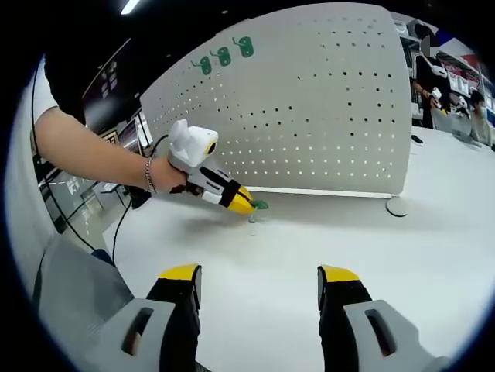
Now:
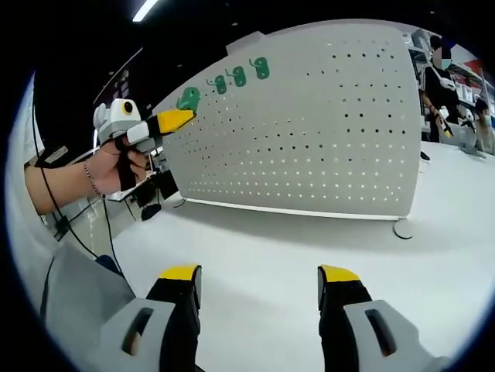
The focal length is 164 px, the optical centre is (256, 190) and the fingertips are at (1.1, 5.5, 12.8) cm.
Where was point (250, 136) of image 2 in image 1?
[235, 113]
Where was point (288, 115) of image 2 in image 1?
[274, 91]
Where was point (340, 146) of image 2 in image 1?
[327, 119]
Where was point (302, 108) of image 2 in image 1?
[287, 82]
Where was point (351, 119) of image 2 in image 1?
[337, 92]
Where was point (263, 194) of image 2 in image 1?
[250, 172]
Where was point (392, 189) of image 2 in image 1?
[383, 165]
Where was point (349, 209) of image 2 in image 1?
[339, 186]
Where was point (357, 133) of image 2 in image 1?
[344, 107]
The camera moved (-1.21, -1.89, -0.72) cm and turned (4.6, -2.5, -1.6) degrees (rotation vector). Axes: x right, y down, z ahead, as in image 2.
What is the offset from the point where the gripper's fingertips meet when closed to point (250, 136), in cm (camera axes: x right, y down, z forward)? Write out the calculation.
Match in image 1: (235, 113)
Lens distortion: small
Without the rotation = (235, 113) rotated by (-4.6, 2.5, 1.6) degrees = (245, 128)
Parallax in y = 128 - 136 = -8 px, too small to triangulate
Depth ≈ 32.7 cm
Right of the camera ≈ -1.4 cm
Down from the camera ≈ -11.3 cm
From the fingertips = (right, down, depth) - fingertips = (-1.4, -11.3, 32.7) - (1.1, 5.5, 12.8) = (-2.5, -16.8, 19.9) cm
Between the fingers? no
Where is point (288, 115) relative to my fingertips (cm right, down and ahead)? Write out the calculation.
Match in image 1: (274, 91)
Lens distortion: too large to triangulate
Depth ≈ 26.7 cm
Right of the camera ≈ 5.7 cm
Down from the camera ≈ -13.4 cm
From the fingertips = (right, down, depth) - fingertips = (5.7, -13.4, 26.7) - (1.1, 5.5, 12.8) = (4.6, -18.9, 13.9) cm
Between the fingers? no
